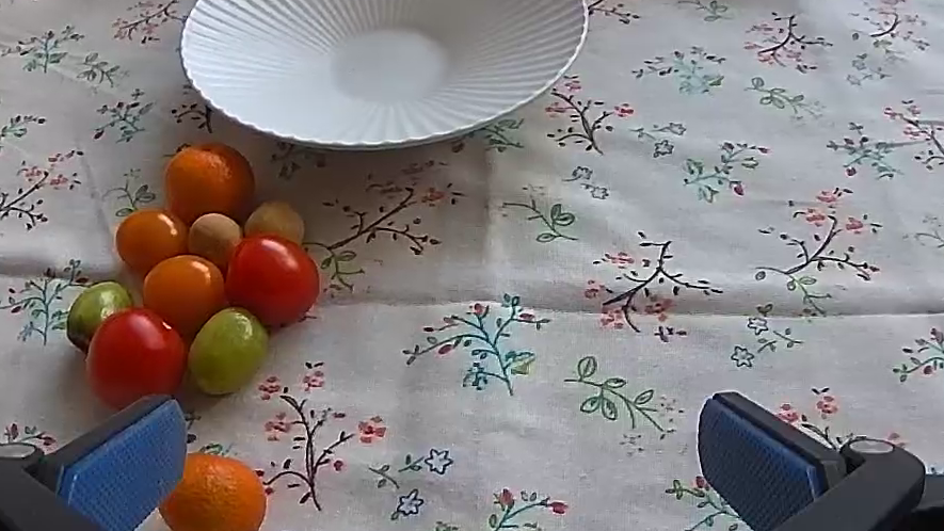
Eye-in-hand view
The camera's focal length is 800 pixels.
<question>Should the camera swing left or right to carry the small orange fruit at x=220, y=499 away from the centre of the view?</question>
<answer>right</answer>
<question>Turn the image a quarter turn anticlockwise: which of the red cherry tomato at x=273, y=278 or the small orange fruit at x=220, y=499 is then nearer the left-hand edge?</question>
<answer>the red cherry tomato</answer>
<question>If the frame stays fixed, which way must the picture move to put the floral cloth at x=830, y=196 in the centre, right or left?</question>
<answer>left</answer>
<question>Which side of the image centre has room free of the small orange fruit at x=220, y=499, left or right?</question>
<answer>right</answer>
